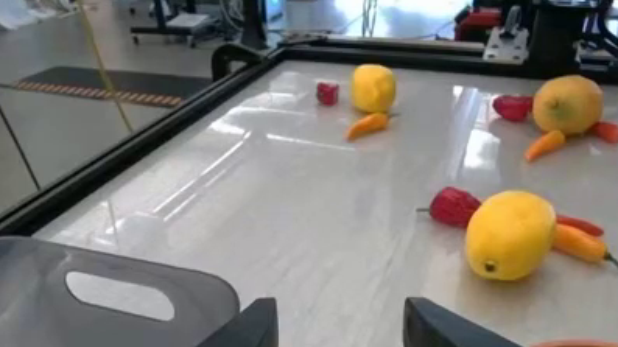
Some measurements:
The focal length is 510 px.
Depth-wise, along the approach, the yellow fruit at column 512, row 223 lies in front of the fingers by 0.185 meters.
Depth-wise, along the approach, the thin orange carrot at column 550, row 142 lies in front of the fingers by 0.369 meters.
In the left-right direction, the thin orange carrot at column 550, row 142 is displaced from the claw by 0.221 meters to the right.
The lateral offset of the yellow fruit at column 512, row 223 from the gripper fingertips is 0.116 meters to the right.
